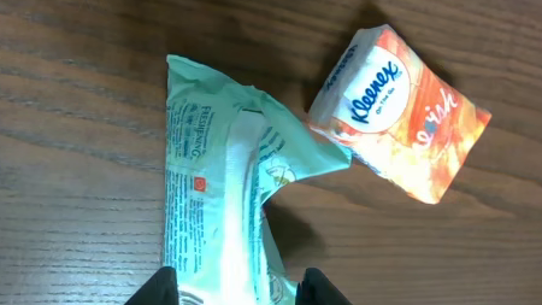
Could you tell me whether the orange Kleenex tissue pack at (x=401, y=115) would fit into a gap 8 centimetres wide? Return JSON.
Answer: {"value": true}
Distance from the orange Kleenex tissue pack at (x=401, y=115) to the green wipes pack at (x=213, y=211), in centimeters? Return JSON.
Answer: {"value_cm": 9.0}
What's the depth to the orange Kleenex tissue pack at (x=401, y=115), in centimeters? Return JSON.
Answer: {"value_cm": 16.5}
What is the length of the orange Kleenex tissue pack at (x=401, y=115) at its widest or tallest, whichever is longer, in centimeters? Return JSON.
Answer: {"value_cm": 7.3}
